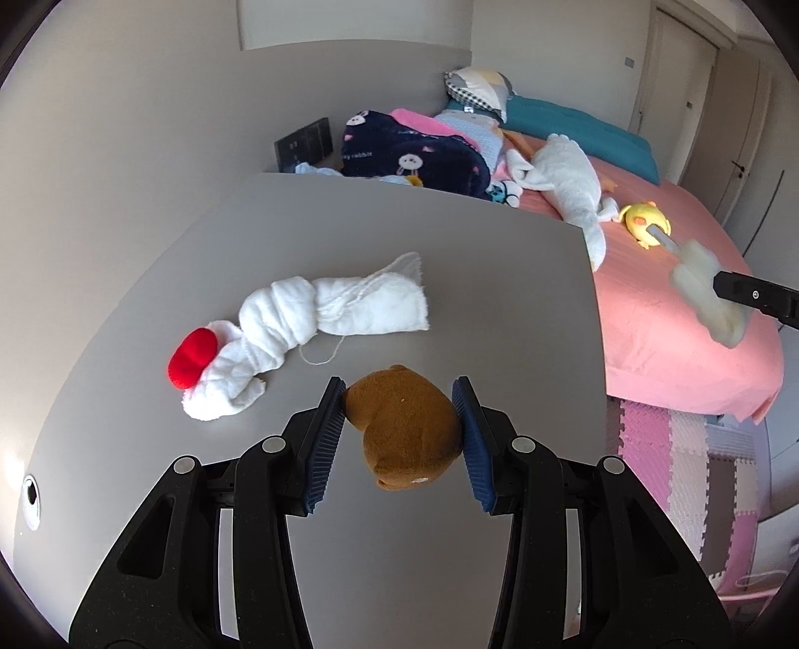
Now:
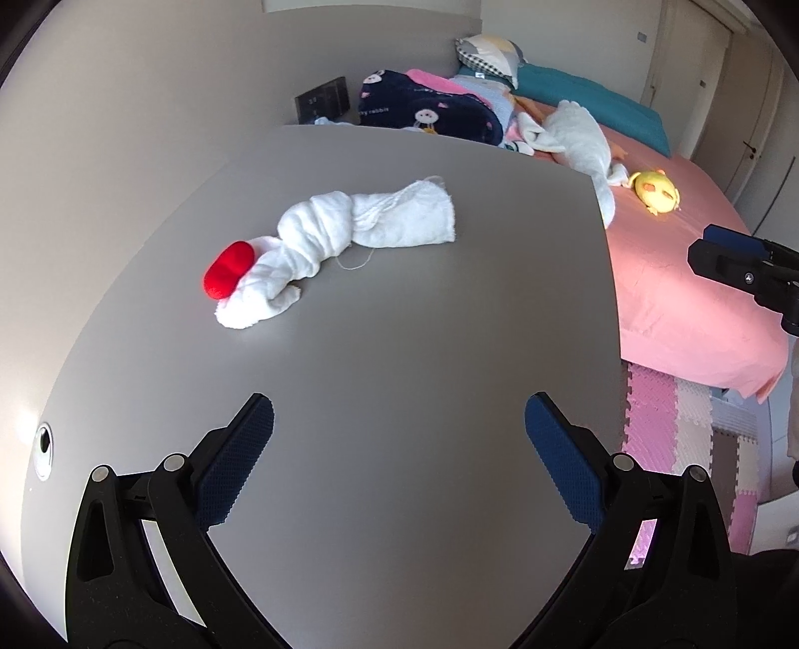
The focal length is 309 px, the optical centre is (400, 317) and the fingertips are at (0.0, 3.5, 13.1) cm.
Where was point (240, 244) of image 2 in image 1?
[203, 331]
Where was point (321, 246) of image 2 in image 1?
[284, 340]
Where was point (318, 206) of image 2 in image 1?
[279, 297]
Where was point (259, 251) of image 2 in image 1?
[221, 341]
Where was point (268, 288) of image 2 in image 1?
[230, 388]
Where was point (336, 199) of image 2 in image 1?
[297, 288]
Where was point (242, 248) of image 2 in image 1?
[204, 337]
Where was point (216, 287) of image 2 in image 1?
[180, 378]
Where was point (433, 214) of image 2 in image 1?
[404, 304]
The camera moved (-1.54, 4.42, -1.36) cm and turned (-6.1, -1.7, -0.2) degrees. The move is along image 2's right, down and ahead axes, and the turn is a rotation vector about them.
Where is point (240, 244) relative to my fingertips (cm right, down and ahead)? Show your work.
Match in image 1: (203, 331)
Lens distortion: too large to triangulate
Depth: about 20.1 cm
Right of the camera: about -11.8 cm
Down from the camera: about -5.4 cm
From the fingertips = (right, down, depth) - fingertips = (-11.8, -5.4, 20.1) - (0.0, 3.5, 13.1) = (-11.8, -8.9, 7.0) cm
Between the fingers? no
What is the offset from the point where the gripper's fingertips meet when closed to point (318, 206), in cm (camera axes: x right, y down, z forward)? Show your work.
Match in image 1: (279, 297)
Lens distortion: too large to triangulate
Depth: about 20.1 cm
Right of the camera: about -5.7 cm
Down from the camera: about -7.8 cm
From the fingertips = (right, down, depth) - fingertips = (-5.7, -7.8, 20.1) - (0.0, 3.5, 13.1) = (-5.7, -11.3, 7.0) cm
Between the fingers? no
